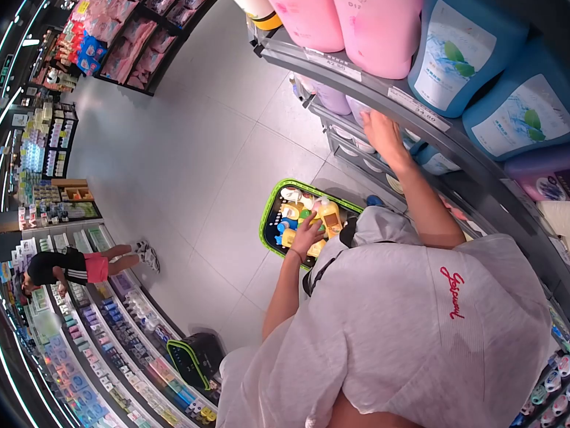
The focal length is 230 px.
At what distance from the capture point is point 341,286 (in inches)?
12.63

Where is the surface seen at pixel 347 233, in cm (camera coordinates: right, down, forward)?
(13.2, 4.1, 46.3)

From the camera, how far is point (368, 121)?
1.275 feet

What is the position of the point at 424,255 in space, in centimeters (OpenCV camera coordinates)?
(16.8, 5.1, 23.3)

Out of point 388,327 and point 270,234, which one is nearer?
point 388,327

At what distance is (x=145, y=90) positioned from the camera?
6.223 feet

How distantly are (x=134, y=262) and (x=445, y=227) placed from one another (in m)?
2.325

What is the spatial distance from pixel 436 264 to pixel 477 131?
18.9 cm

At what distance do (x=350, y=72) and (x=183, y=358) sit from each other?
2298mm

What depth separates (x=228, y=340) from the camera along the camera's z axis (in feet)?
5.988

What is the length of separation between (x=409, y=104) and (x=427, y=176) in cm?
34.9

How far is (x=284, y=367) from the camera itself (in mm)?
226

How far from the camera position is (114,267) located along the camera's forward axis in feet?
6.027

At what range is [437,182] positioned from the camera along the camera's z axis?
1.689 feet

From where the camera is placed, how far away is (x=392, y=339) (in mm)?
172

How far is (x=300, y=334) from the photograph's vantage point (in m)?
0.274

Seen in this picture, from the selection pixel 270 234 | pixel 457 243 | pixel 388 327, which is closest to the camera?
pixel 388 327

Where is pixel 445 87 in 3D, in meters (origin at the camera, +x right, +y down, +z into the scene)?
(0.180, -0.144, 0.178)

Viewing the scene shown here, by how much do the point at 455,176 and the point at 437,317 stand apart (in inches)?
20.05

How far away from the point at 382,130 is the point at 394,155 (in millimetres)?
52

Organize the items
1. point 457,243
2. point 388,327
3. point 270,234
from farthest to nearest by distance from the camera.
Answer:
1. point 270,234
2. point 457,243
3. point 388,327

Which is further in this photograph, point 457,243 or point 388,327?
point 457,243
